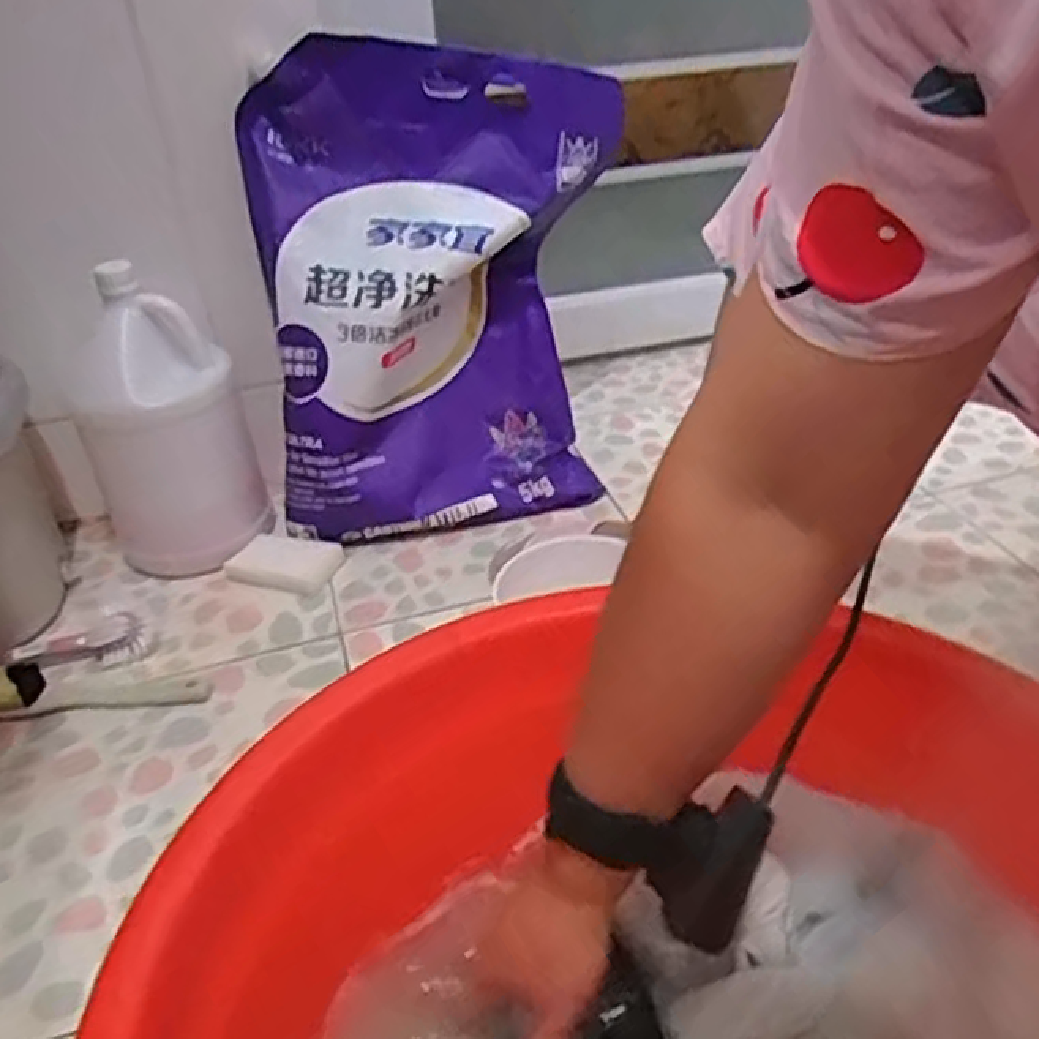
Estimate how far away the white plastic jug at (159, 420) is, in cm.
91.3
